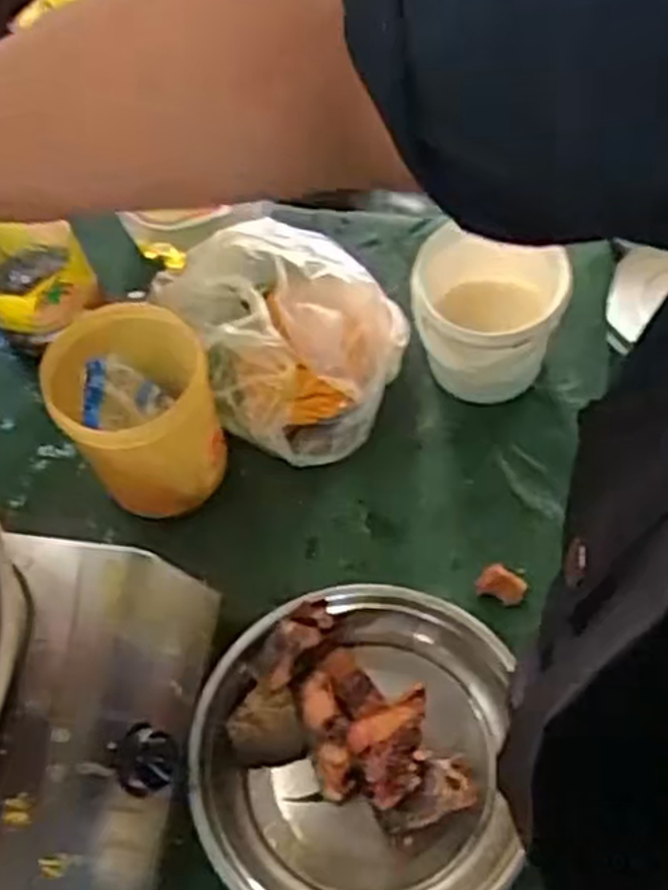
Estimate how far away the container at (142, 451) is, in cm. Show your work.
Edge pixels: (145, 300), (145, 518)
Real span ≈ 18.1 cm
Span in pixels = 518 − 300 = 218 px
Focal length ≈ 900 px
Distance = focal length × real span ÷ span in pixels = 900 × 18.1 ÷ 218 = 74.7 cm
